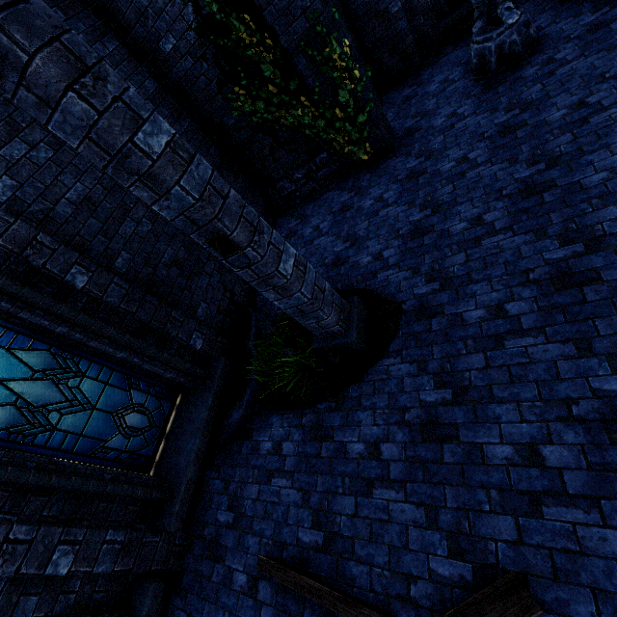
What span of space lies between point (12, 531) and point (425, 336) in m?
4.93

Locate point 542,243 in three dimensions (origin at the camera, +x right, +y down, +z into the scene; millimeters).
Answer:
(2728, -759, 3600)

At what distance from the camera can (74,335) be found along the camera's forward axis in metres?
3.97

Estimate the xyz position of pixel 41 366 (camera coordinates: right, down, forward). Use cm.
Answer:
(-343, 75, 397)

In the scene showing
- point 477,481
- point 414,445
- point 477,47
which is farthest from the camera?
point 477,47

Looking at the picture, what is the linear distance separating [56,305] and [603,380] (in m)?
5.70

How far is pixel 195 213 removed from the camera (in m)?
2.65

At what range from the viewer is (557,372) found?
2.89m

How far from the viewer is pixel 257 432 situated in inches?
188

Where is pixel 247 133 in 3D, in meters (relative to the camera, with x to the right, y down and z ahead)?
(-1.36, -3.89, 6.87)

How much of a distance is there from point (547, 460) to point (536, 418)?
1.13 feet

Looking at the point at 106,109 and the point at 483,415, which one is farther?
the point at 483,415

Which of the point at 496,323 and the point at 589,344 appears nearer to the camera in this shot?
the point at 589,344

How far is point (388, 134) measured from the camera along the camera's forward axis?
6.36 metres

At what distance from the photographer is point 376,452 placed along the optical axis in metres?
3.52

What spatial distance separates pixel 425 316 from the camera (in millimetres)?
4031

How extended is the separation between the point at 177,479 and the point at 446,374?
12.8 feet

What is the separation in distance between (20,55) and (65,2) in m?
5.15

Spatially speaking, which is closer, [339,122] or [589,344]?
[589,344]

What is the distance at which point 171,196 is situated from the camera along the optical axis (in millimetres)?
2525

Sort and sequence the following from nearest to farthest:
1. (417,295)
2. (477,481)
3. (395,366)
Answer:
(477,481), (395,366), (417,295)

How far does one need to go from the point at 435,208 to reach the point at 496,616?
4743 millimetres

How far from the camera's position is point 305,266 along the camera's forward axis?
357 cm
